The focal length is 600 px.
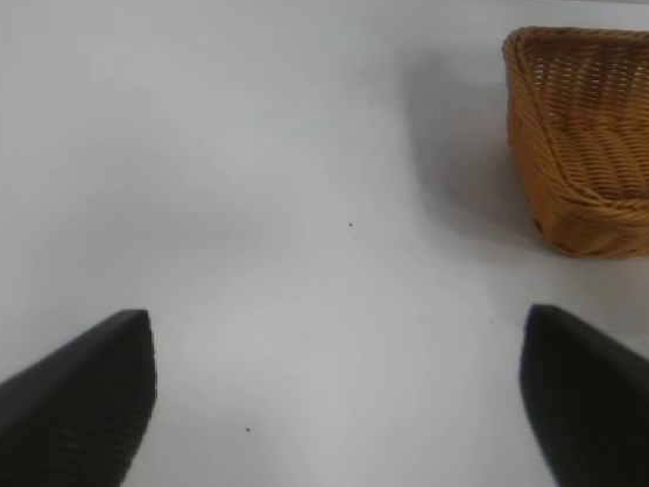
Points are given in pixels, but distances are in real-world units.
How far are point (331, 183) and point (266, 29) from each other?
21.7cm

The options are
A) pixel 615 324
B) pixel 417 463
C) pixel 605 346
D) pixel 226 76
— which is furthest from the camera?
pixel 226 76

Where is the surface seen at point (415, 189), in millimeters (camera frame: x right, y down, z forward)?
(74, -44, 489)

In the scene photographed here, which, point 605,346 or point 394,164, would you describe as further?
point 394,164

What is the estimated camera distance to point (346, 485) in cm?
34.8

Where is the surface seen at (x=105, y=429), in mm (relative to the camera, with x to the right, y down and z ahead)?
(-36, 31, 103)

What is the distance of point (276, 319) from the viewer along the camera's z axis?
16.19 inches

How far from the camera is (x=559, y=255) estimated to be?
451 mm

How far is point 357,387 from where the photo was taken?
15.10 inches

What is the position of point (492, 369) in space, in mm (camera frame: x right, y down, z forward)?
(110, 83, 395)

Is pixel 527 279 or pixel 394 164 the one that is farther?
pixel 394 164

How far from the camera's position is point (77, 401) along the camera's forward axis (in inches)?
3.66

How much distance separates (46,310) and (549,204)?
1.123ft

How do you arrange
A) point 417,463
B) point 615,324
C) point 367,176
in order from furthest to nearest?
point 367,176, point 615,324, point 417,463

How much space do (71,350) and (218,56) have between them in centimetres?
52.3

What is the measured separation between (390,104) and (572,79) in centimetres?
15.7

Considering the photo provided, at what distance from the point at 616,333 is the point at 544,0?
16.70 inches

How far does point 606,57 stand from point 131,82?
41.4cm

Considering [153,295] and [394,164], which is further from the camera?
[394,164]

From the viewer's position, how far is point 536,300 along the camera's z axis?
428mm

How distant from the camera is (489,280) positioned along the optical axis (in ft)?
1.43

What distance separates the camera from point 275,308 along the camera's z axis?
0.42m

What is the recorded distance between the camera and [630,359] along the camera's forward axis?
0.10 m
